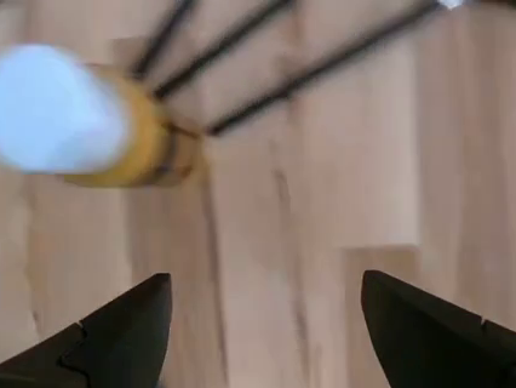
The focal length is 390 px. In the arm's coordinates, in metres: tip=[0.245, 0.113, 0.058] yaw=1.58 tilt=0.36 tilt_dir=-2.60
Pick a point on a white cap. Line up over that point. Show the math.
White cap: at (50, 113)
Where the gripper would land: (290, 252)
Offset right in the picture ≈ -0.048 m
Offset up in the picture ≈ 0.043 m
Picture right, in the arm's axes = (cos(yaw), sin(yaw)) = (cos(1.58), sin(1.58)) = (-0.009, 1.000)
Picture up, in the arm's axes = (-sin(yaw), cos(yaw)) = (-1.000, -0.009)
Move = offset right × picture right + offset up × picture up = -0.048 × (-0.009, 1.000) + 0.043 × (-1.000, -0.009) = (-0.043, -0.048) m
Goal = tip + move = (0.245, 0.113) + (-0.043, -0.048) = (0.202, 0.065) m
Distance to move = √((-0.043)² + (-0.048)²) = 0.064 m
Lined up before the move (within 0.02 m)? 0.064 ≥ 0.02, so no
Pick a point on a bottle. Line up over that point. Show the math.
Bottle: at (72, 121)
Where the gripper would land: (290, 252)
Offset right in the picture ≈ -0.043 m
Offset up in the picture ≈ 0.041 m
Picture right, in the arm's axes = (cos(yaw), sin(yaw)) = (cos(1.58), sin(1.58)) = (-0.009, 1.000)
Picture up, in the arm's axes = (-sin(yaw), cos(yaw)) = (-1.000, -0.009)
Move = offset right × picture right + offset up × picture up = -0.043 × (-0.009, 1.000) + 0.041 × (-1.000, -0.009) = (-0.041, -0.043) m
Goal = tip + move = (0.245, 0.113) + (-0.041, -0.043) = (0.204, 0.070) m
Distance to move = √((-0.041)² + (-0.043)²) = 0.059 m
Lined up before the move (within 0.02 m)? 0.059 ≥ 0.02, so no
